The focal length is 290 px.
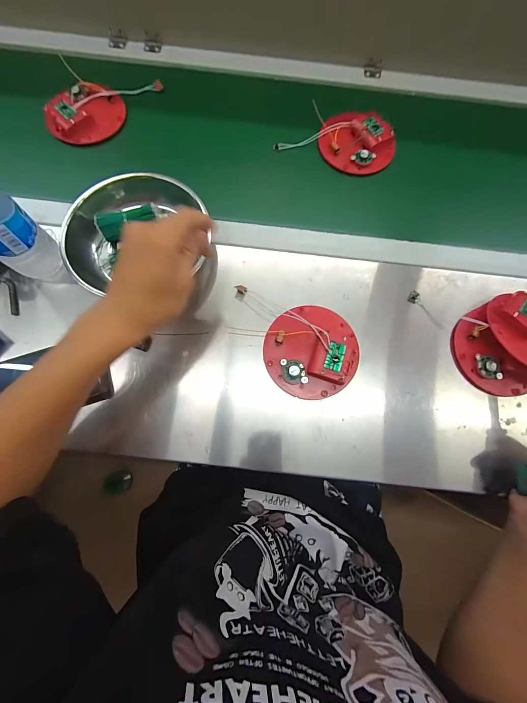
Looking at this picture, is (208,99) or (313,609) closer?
(313,609)

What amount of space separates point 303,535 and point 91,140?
2.182 feet

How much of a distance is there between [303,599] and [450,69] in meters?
1.264

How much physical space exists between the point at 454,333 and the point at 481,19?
0.906 metres

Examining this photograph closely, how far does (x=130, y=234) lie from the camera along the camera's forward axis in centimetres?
24.2

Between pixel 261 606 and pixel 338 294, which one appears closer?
pixel 261 606

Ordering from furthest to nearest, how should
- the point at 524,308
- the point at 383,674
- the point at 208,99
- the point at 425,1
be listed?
1. the point at 425,1
2. the point at 208,99
3. the point at 524,308
4. the point at 383,674

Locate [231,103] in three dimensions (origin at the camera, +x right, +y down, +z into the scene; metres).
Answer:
(-0.056, -0.434, 0.502)

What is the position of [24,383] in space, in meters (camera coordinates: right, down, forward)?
(-0.207, 0.028, 0.247)

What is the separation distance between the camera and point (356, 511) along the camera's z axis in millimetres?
419

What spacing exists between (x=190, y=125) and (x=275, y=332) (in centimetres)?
41.4

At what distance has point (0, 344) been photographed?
0.375m

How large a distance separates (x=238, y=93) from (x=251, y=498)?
65.5cm

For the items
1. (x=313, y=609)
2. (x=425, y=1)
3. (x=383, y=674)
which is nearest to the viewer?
(x=383, y=674)

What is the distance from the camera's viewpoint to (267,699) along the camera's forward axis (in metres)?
0.179

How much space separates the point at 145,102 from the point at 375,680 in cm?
77.3

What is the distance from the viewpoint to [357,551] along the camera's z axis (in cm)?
36.8

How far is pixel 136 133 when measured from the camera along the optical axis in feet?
1.554

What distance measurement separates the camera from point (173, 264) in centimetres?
26.0

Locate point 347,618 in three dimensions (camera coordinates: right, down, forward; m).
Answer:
(0.086, 0.275, 0.295)

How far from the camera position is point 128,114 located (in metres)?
0.467

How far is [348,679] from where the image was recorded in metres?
0.223
